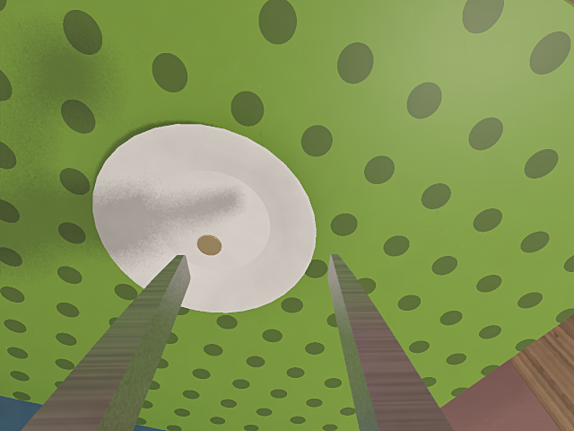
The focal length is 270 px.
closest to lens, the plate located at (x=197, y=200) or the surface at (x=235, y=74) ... the surface at (x=235, y=74)
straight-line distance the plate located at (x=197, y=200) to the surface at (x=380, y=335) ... 18.0 cm
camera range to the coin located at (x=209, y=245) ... 24.4 cm
